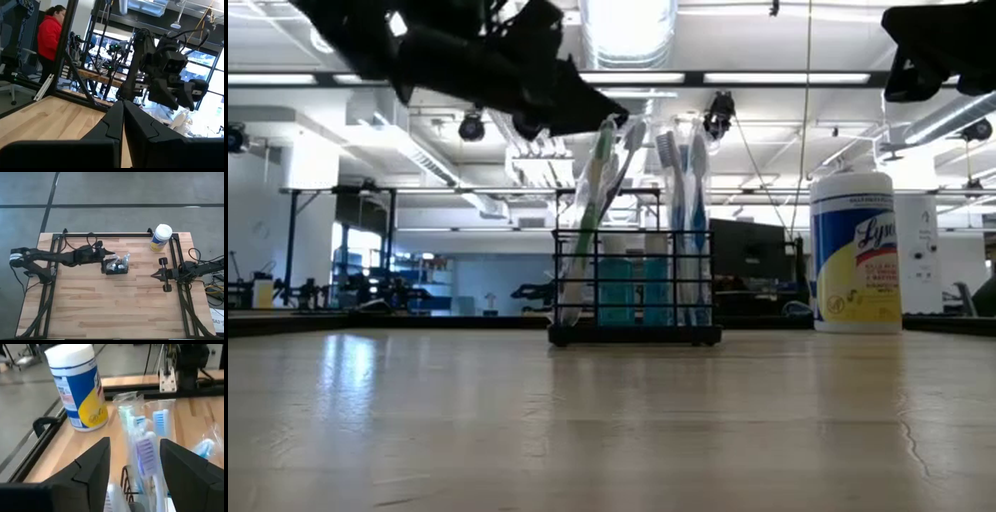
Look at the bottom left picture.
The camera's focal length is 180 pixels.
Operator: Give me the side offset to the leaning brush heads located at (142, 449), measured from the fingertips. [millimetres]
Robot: right by 11 mm
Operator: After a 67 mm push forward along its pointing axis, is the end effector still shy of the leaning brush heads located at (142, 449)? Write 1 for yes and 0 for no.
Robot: 0
